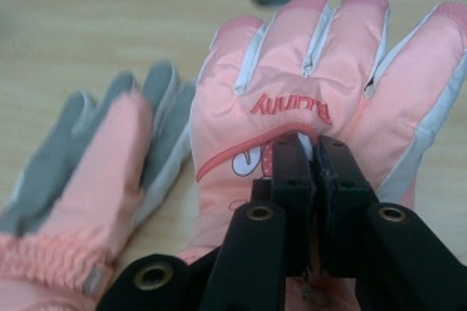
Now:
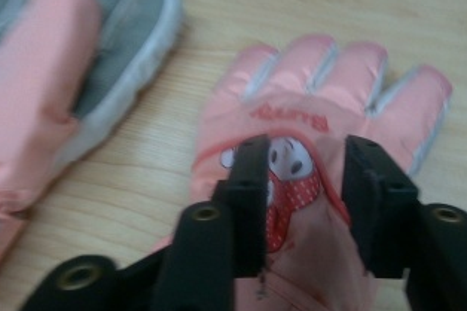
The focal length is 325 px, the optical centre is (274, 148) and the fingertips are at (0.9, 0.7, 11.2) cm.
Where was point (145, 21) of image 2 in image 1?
[182, 109]
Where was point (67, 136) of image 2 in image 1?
[139, 202]
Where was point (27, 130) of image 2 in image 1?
[118, 201]
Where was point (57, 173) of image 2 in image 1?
[132, 231]
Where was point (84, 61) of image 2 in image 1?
[146, 147]
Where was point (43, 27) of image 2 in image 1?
[119, 128]
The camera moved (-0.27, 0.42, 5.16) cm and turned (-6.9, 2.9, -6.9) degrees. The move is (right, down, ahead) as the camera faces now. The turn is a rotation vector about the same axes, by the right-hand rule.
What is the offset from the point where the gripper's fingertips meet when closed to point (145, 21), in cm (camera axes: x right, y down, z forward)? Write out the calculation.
Match in image 1: (182, 109)
Lens distortion: small
With the camera's turn undone = (182, 109) rotated by (6.9, -2.9, 6.9) degrees = (170, 55)
Shift in y = 55 − 21 = 34 px
Pixels from centre = 55 − 148 = -93 px
Depth = (focal length × move down − pixels from centre × move ahead) / shift = (325 × 0.42 − (-93) × 5.16) / 34 = (136.5 − (-479.88)) / 34 = 616.38 / 34 = 18.1 cm
Right of the camera = (x − centre x) × depth / focal length = (145 − 274) × 18.1 / 325 = -7.2 cm
Down from the camera = (y − centre y) × depth / focal length = (21 − 148) × 18.1 / 325 = -7.1 cm
From the fingertips = (right, down, depth) − fingertips = (-7.2, -7.1, 18.1) − (0.9, 0.7, 11.2) = (-8.1, -7.8, 6.9) cm
Between the fingers? no
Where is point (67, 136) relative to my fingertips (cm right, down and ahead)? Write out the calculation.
Match in image 1: (139, 202)
Lens distortion: small
With the camera's turn undone = (139, 202) rotated by (6.9, -2.9, 6.9) degrees = (117, 146)
Shift in x = 117 − 67 = 50 px
Pixels from centre = 117 − 274 = -157 px
Depth = (focal length × move right − pixels from centre × move ahead) / shift = (325 × (-0.27) − (-157) × 5.16) / 50 = (-87.75 − (-810.12)) / 50 = 722.37 / 50 = 14.4 cm
Right of the camera = (x − centre x) × depth / focal length = (67 − 274) × 14.4 / 325 = -9.2 cm
Down from the camera = (y − centre y) × depth / focal length = (136 − 148) × 14.4 / 325 = -0.5 cm
From the fingertips = (right, down, depth) − fingertips = (-9.2, -0.5, 14.4) − (0.9, 0.7, 11.2) = (-10.1, -1.2, 3.2) cm
Between the fingers? no
